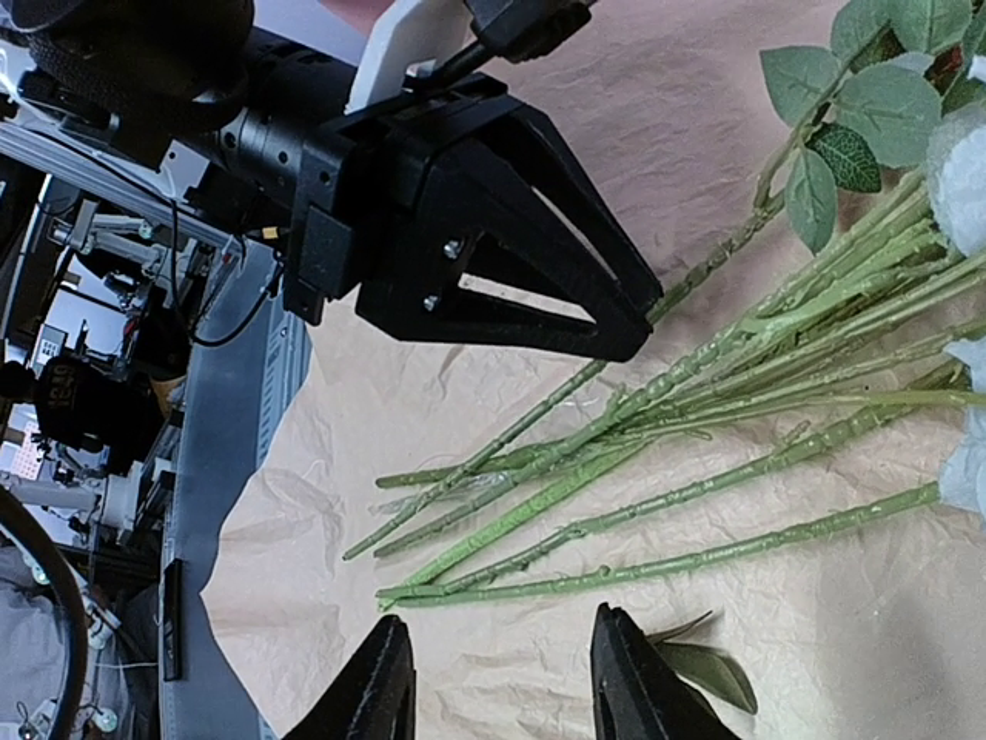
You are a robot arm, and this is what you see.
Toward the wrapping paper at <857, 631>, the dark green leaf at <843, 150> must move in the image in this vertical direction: down.
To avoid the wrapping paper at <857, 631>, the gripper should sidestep left.
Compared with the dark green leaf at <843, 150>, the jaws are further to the left in the image.
